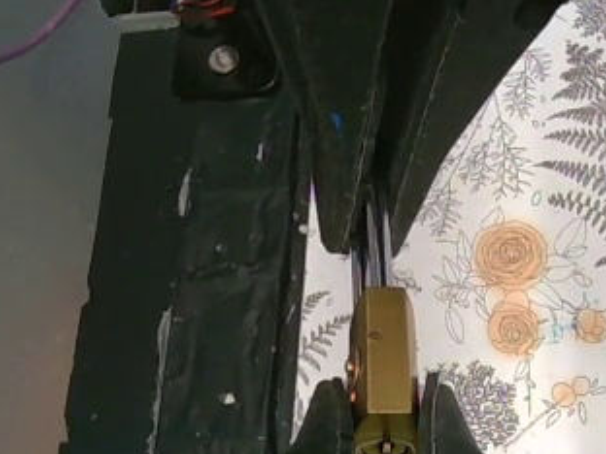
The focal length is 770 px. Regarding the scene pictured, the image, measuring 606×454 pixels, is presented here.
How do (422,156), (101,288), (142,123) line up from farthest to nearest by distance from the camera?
(142,123)
(101,288)
(422,156)

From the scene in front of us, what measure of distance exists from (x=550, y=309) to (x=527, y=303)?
0.041 ft

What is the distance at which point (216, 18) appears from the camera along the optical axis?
511mm

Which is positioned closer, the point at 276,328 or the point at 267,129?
the point at 276,328

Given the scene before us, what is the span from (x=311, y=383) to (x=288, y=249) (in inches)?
3.16

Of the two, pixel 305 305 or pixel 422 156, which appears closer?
pixel 422 156

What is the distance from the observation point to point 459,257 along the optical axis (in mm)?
407

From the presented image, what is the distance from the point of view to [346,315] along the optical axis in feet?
1.352

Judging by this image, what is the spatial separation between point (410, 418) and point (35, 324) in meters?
0.384

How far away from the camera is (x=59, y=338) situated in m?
0.457

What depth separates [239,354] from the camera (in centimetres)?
42.2

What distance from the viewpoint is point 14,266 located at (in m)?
0.486

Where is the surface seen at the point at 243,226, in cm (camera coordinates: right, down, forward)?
(-3.3, 0.0, 45.4)

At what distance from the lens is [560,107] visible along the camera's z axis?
1.400ft

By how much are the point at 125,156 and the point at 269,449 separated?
0.684 ft

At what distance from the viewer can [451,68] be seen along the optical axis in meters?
0.132

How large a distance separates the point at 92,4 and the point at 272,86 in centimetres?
15.6

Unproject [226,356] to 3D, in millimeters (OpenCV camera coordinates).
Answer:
(-41, 71, 424)

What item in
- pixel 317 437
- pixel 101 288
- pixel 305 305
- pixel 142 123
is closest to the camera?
pixel 317 437

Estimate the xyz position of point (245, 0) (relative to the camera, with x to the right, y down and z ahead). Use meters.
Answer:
(-0.035, -0.143, 0.509)

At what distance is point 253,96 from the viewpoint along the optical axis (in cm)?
48.8

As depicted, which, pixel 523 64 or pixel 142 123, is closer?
pixel 523 64

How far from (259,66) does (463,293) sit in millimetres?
195
